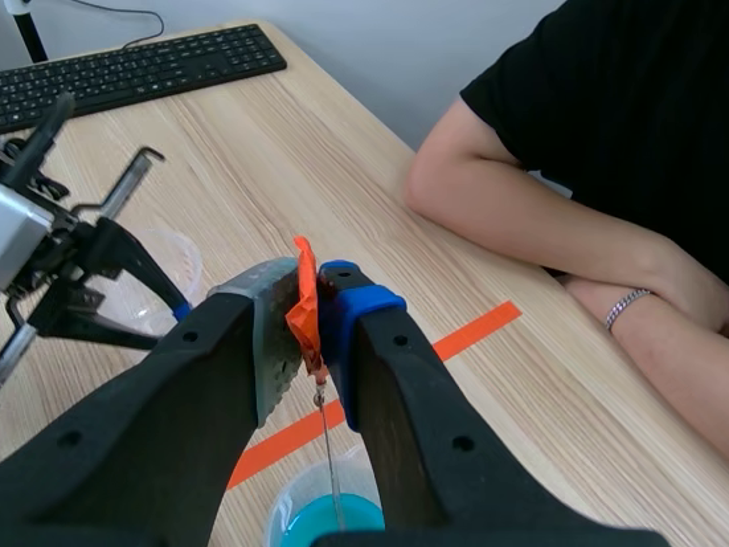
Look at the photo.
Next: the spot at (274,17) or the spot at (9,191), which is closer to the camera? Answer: the spot at (9,191)
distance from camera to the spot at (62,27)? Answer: 36.1 inches
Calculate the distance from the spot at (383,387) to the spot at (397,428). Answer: 0.4 inches
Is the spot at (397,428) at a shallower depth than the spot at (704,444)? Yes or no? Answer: yes
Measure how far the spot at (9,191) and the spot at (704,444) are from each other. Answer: 20.8 inches
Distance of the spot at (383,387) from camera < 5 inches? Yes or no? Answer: yes
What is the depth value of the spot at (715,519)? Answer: 15.8 inches
